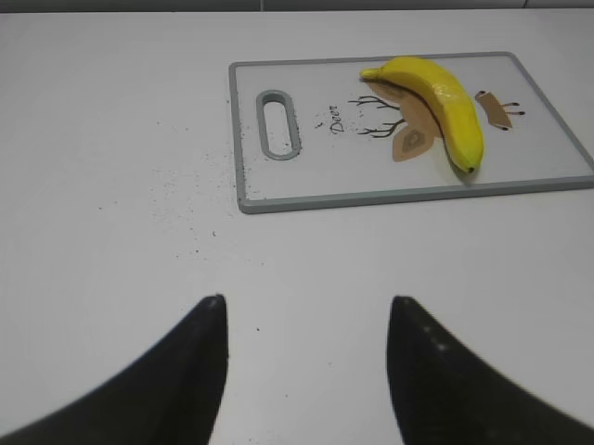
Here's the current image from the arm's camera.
Check: the banana located at (418, 74) lies to the left of the end effector? True or false? False.
How far forward of the tool tip is the banana located at (418, 74), along the tool axis? A rough figure will do. Answer in a sentence. The forward offset of the banana located at (418, 74) from the gripper's fingertips along the approach axis is 41 cm.
